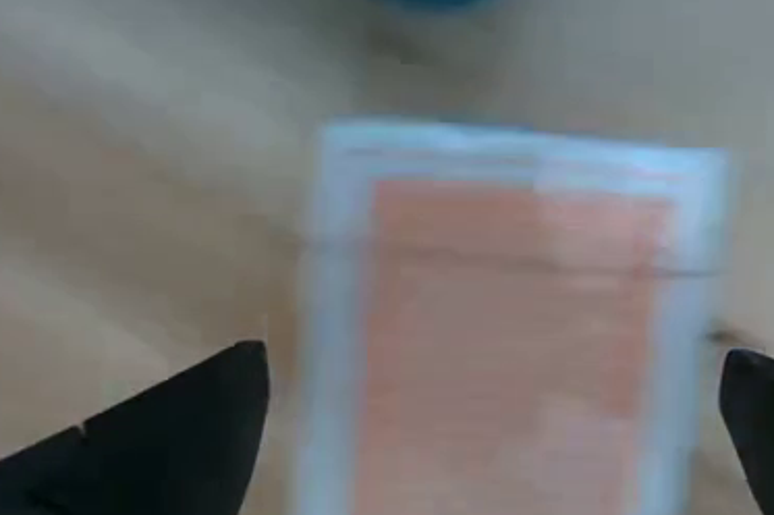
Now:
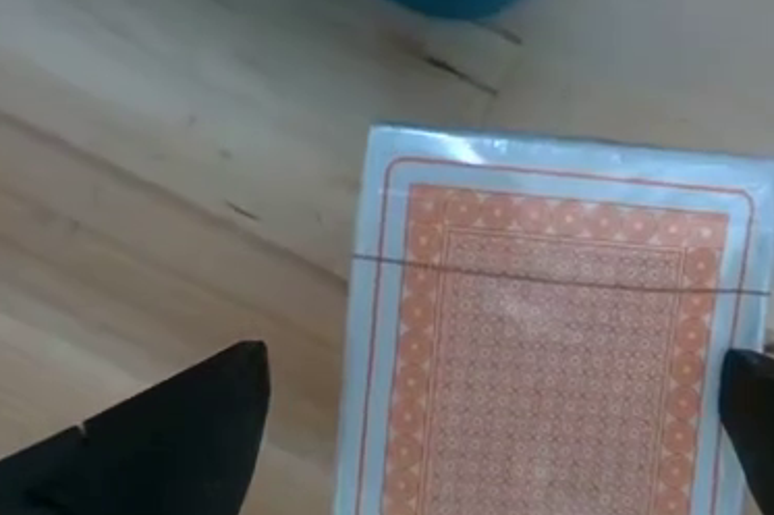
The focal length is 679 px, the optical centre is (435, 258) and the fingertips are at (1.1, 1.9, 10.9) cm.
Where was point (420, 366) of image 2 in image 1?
[375, 348]
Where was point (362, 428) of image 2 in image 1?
[329, 398]
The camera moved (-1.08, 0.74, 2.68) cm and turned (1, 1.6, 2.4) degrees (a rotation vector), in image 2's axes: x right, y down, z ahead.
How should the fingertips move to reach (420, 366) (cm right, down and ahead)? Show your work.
Same point in image 1: (375, 348)
Lens distortion: small
With the camera's turn undone = (375, 348) rotated by (-1, -1.6, -2.4) degrees = (360, 363)
Disparity in x = 360 - 420 = -60 px
Pixels from centre = 360 - 435 = -75 px
Depth = (focal length * move right - pixels from centre * move ahead) / disparity = (679 * (-1.08) - (-75) * 2.68) / (-60) = (-733.32 - (-201)) / (-60) = -532.32 / (-60) = 8.9 cm
Right of the camera = (x - centre x) * depth / focal length = (420 - 435) * 8.9 / 679 = -0.2 cm
Down from the camera = (y - centre y) * depth / focal length = (366 - 258) * 8.9 / 679 = 1.4 cm
From the fingertips = (right, down, depth) - fingertips = (-0.2, 1.4, 8.9) - (1.1, 1.9, 10.9) = (-1.3, -0.5, -2.0) cm
Would closing now pinch that exact spot? maybe
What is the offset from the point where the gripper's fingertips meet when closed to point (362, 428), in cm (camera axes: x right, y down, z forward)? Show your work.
Same point in image 1: (329, 398)
Lens distortion: small
With the camera's turn undone = (329, 398) rotated by (-1, -1.6, -2.4) degrees = (315, 416)
Disparity in x = 315 - 362 = -47 px
Pixels from centre = 315 - 435 = -120 px
Depth = (focal length * move right - pixels from centre * move ahead) / disparity = (679 * (-1.08) - (-120) * 2.68) / (-47) = (-733.32 - (-321.6)) / (-47) = -411.72 / (-47) = 8.8 cm
Right of the camera = (x - centre x) * depth / focal length = (362 - 435) * 8.8 / 679 = -0.9 cm
Down from the camera = (y - centre y) * depth / focal length = (428 - 258) * 8.8 / 679 = 2.2 cm
From the fingertips = (right, down, depth) - fingertips = (-0.9, 2.2, 8.8) - (1.1, 1.9, 10.9) = (-2.0, 0.3, -2.1) cm
Would closing now pinch that exact spot? maybe
